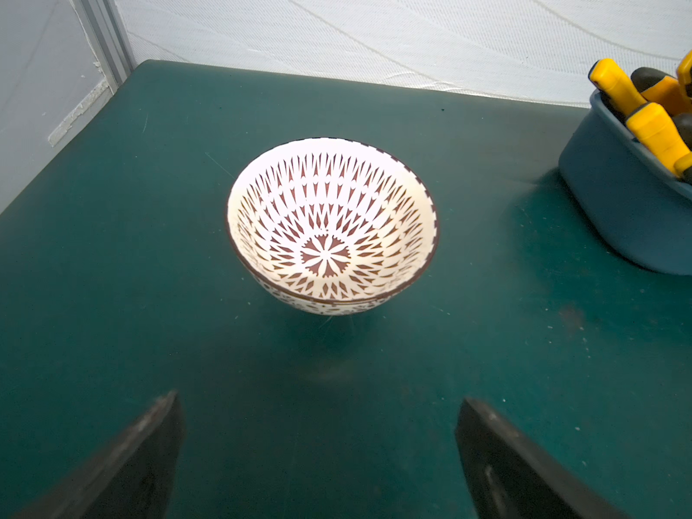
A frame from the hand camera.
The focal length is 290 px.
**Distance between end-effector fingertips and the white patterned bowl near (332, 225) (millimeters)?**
129 millimeters

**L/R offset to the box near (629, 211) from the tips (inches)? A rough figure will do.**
9 inches to the right

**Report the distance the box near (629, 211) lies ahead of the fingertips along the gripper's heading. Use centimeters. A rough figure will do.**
14 centimeters

